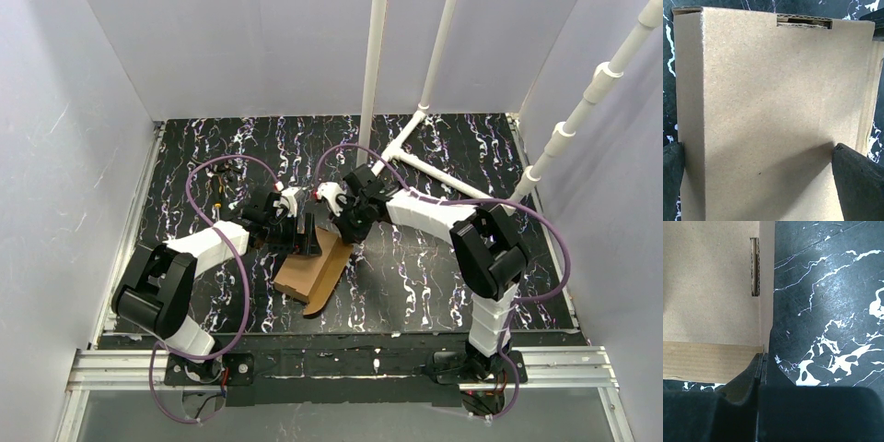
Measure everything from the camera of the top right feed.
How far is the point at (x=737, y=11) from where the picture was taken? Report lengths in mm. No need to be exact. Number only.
100
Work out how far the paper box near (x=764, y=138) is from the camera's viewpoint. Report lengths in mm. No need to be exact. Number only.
122
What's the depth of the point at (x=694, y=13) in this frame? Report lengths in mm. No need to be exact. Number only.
100
